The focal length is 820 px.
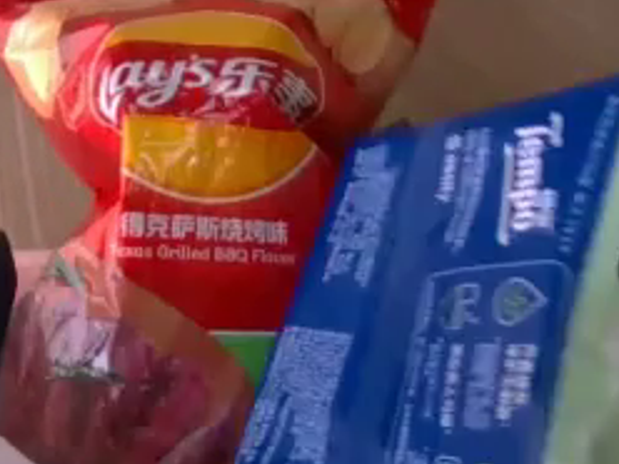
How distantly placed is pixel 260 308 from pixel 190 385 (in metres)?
0.028

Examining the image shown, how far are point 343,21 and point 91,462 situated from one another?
16.2cm

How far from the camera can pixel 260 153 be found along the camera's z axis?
0.708ft

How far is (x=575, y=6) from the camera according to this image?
0.481m

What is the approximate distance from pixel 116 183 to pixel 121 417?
0.228 ft

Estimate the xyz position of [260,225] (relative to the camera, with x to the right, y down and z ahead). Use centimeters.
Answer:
(-1.3, -0.1, 21.2)

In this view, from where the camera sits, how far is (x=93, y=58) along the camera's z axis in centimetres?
23.1

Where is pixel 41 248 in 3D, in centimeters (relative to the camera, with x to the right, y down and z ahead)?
(-11.0, 0.7, 32.8)

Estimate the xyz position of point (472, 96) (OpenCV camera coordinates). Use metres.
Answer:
(0.080, -0.067, 0.420)

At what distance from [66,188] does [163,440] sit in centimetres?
19.2

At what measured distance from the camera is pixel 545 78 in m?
0.432

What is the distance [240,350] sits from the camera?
20.4 centimetres

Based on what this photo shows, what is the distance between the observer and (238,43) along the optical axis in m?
0.232

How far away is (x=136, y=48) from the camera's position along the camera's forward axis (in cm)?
23.0

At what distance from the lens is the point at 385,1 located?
0.291 metres

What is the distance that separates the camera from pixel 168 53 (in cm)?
22.8

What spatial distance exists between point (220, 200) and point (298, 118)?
3.4cm
